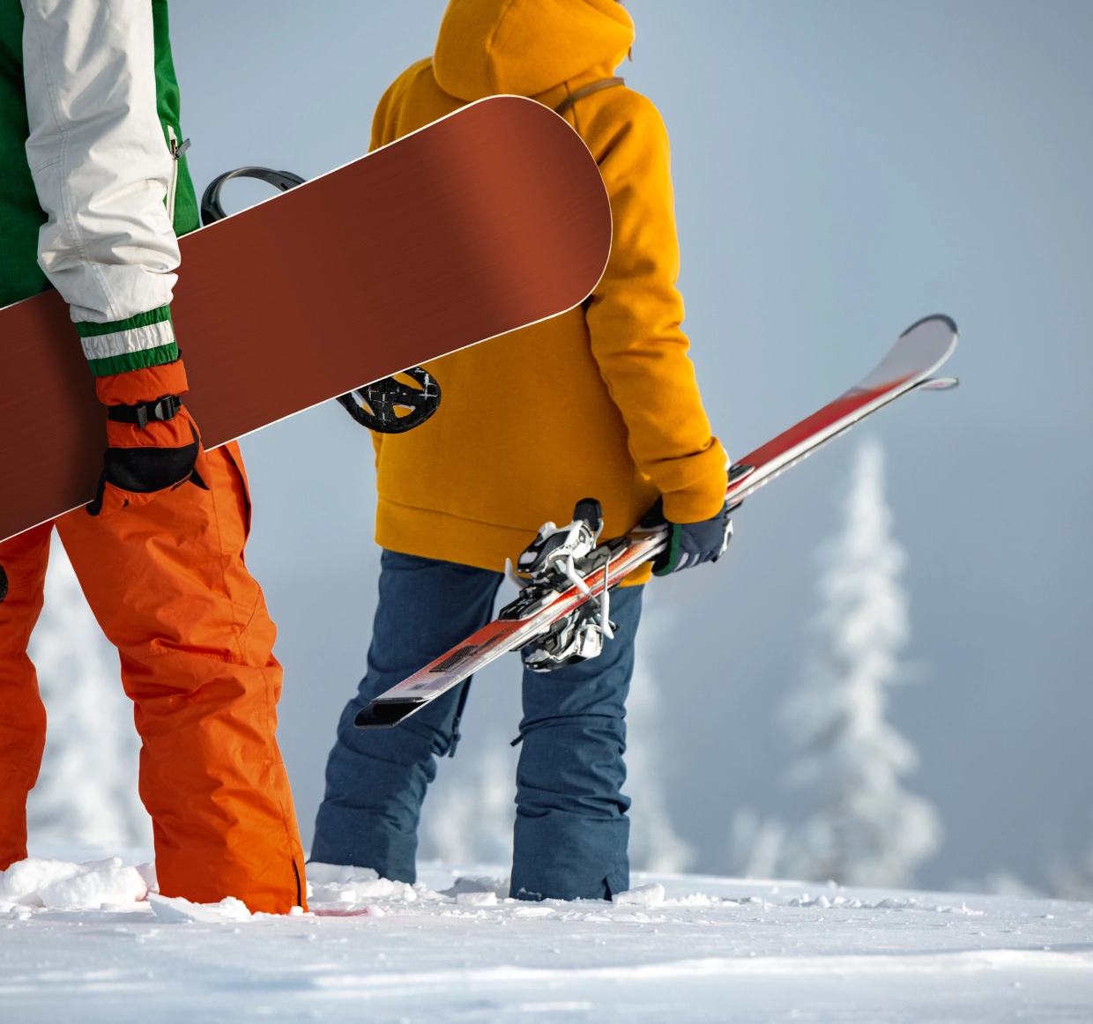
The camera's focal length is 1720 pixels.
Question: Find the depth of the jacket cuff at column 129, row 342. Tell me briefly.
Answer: 2.0 meters.

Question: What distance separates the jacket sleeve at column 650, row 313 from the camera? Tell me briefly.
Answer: Somewhere near 2.4 meters.

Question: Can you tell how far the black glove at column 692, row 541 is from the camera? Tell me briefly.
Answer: Its depth is about 2.5 meters.

